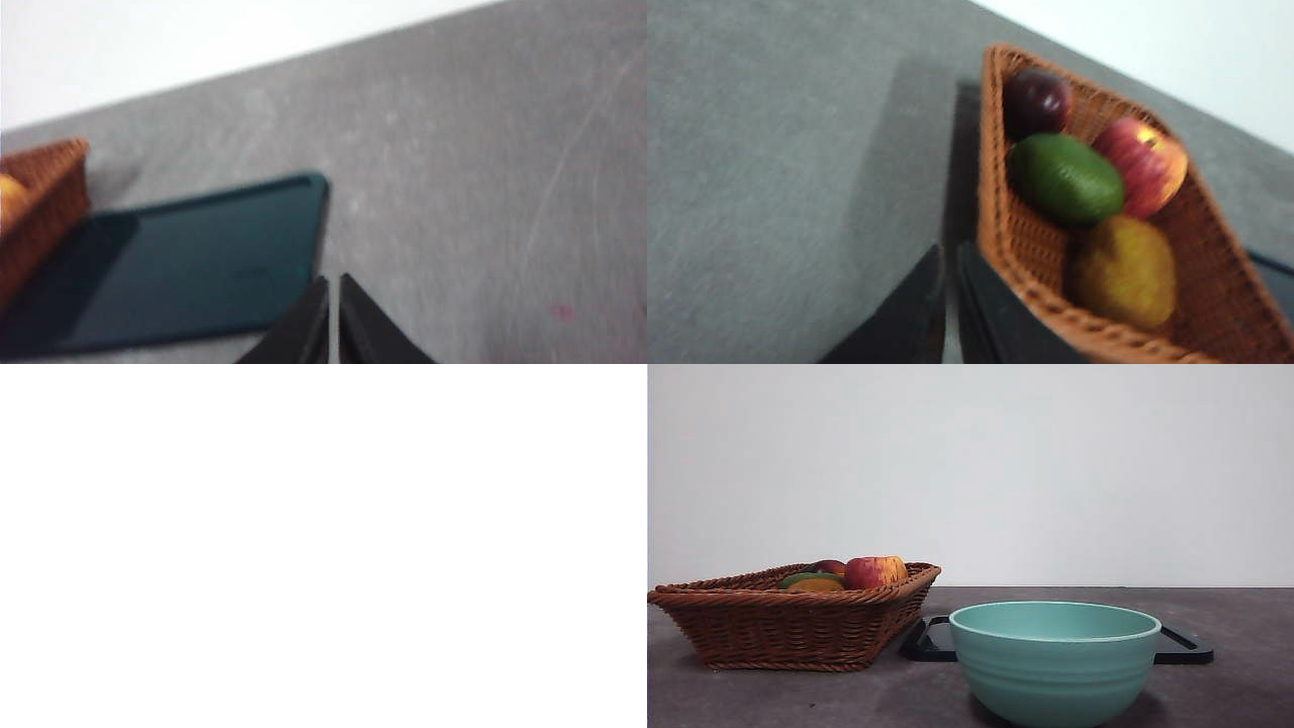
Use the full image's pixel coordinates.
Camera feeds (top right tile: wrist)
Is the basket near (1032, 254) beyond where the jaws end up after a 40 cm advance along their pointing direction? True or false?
false
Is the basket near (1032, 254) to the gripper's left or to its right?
right
